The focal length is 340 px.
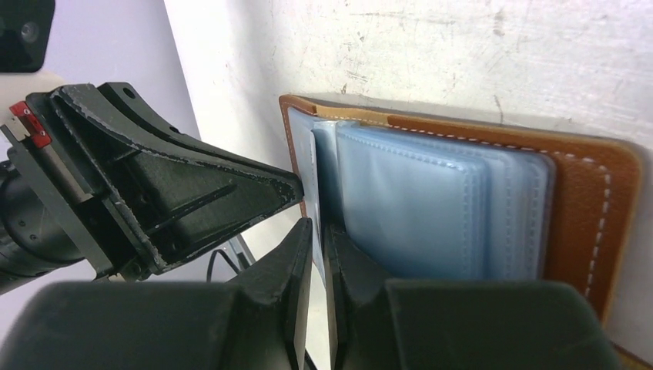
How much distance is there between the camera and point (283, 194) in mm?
180

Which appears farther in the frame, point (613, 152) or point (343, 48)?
point (343, 48)

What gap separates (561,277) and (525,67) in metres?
0.045

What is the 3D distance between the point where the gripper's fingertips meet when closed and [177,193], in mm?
77

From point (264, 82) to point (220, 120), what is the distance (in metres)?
0.189

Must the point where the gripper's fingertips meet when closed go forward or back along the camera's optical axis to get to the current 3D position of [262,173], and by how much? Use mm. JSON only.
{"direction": "forward", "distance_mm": 28}

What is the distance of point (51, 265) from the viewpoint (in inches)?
7.17

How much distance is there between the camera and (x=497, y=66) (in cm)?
7.2

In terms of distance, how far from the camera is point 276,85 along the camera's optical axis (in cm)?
19.2

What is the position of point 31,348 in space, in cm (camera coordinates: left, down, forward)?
(2.6, 1.4, 2.9)

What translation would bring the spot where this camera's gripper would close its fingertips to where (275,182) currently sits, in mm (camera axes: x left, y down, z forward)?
(23, -19, 28)

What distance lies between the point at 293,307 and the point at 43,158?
0.463 ft

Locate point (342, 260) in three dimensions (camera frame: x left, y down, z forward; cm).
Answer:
(-0.5, 2.1, 9.4)

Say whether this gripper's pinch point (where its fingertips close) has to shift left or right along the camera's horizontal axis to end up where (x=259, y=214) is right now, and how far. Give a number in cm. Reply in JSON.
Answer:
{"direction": "left", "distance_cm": 3.2}

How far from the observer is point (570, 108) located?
0.202 ft

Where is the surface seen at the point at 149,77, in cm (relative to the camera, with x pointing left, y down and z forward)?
(29.2, -17.8, 55.3)

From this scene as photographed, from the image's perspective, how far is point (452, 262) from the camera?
0.085 meters

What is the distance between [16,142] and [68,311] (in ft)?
0.518

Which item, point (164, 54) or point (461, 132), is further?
point (164, 54)

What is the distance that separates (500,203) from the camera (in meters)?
0.073

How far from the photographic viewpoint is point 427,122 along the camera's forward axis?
0.296 ft

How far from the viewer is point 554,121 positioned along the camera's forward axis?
65 millimetres

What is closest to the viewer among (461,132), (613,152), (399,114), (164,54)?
(613,152)

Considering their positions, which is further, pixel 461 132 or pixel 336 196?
pixel 336 196

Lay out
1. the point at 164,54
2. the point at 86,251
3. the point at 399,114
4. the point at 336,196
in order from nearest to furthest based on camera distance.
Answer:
the point at 399,114, the point at 336,196, the point at 86,251, the point at 164,54

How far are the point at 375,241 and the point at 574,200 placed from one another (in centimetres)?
5.9
